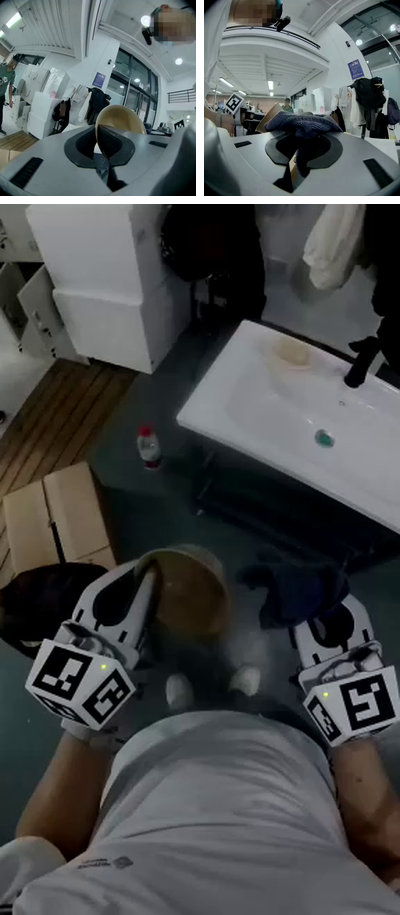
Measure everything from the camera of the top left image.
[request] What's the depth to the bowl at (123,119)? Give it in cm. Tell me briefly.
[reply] The bowl at (123,119) appears at a camera distance of 13.5 centimeters.
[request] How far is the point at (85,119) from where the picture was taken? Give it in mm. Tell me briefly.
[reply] Seen from the camera, the point at (85,119) lies at a depth of 1480 millimeters.
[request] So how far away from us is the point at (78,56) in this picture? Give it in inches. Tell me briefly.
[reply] The point at (78,56) is at a depth of 56.9 inches.
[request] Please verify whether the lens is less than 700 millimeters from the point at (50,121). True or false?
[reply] False
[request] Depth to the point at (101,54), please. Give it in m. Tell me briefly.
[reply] The distance between the lens and the point at (101,54) is 1.814 meters.
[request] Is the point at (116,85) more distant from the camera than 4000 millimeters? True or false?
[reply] False
